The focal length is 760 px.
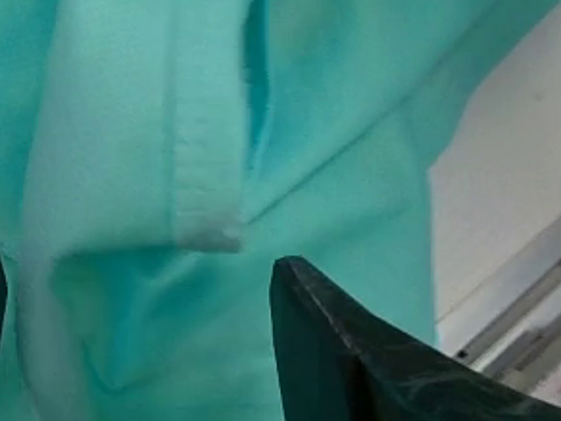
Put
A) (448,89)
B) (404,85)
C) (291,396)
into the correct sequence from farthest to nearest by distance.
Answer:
(448,89) → (404,85) → (291,396)

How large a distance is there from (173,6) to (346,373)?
7.6 centimetres

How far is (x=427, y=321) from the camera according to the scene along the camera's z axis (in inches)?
8.55

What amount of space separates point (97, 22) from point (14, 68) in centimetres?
6.3

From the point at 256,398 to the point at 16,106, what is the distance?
0.313 ft

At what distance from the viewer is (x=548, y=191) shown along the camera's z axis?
10.79 inches

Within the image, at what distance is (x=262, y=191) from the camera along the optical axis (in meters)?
0.192

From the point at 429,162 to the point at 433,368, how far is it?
0.148 meters

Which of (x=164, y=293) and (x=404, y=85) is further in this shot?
(x=404, y=85)

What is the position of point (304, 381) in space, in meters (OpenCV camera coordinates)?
(0.003, 0.027, 0.121)

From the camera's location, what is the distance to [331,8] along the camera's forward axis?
198mm

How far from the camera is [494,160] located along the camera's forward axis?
262 mm

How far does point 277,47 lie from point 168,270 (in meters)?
0.064

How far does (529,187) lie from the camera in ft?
0.886

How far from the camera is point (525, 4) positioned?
25.2 cm

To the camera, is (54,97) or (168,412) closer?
(54,97)

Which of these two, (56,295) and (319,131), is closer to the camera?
(56,295)

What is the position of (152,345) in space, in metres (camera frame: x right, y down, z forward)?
(-0.031, 0.032, 0.180)

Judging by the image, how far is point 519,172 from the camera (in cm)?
26.8

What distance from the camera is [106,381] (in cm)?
17.3

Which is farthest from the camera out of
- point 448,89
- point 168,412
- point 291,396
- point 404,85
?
point 448,89

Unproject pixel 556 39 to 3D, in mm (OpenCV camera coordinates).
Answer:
(91, -57, 266)

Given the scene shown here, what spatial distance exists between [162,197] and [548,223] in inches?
7.00
